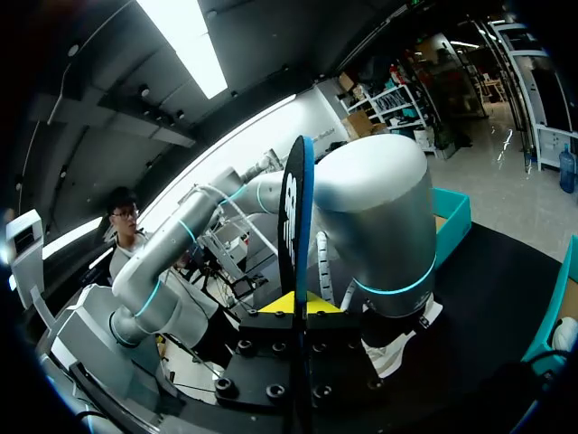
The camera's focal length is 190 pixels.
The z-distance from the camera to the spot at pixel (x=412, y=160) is 0.1 metres.
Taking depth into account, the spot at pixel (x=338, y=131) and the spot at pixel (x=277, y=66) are 2.3 metres apart.
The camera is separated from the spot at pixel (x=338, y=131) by 4.4 metres.
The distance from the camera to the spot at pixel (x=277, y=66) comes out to 3.4 metres.
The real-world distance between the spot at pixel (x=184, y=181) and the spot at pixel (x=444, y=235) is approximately 5.2 metres.
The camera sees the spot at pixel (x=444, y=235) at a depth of 0.4 metres.
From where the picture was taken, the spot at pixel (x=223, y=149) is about 4.2 metres away.
